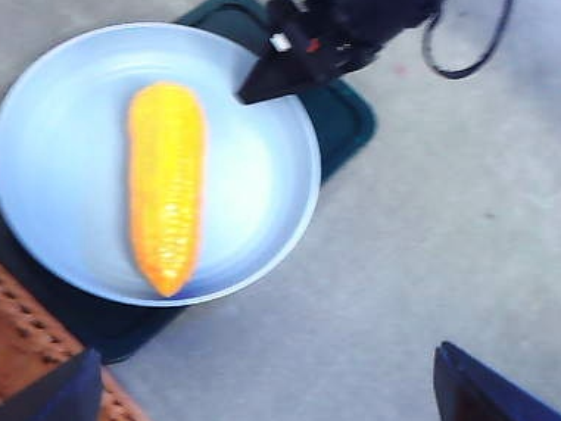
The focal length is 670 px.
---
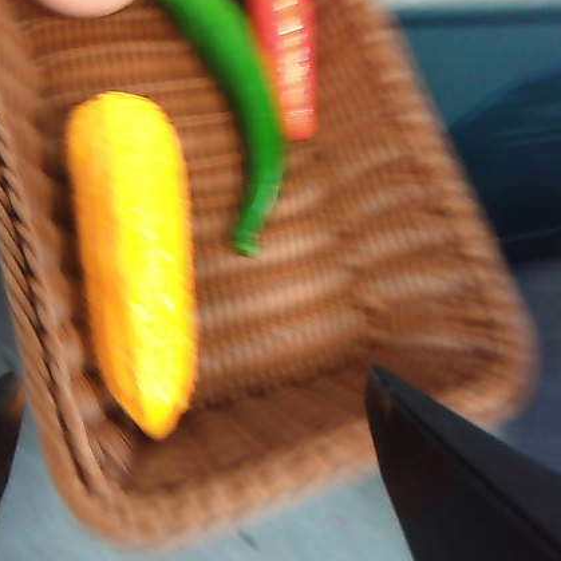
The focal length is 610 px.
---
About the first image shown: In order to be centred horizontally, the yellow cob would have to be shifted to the right.
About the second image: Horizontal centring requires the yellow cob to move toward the right.
